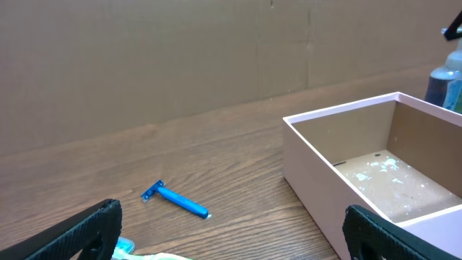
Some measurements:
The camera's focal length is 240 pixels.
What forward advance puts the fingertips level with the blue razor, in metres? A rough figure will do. 0.19m
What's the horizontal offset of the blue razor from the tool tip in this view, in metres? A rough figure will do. left: 0.09m
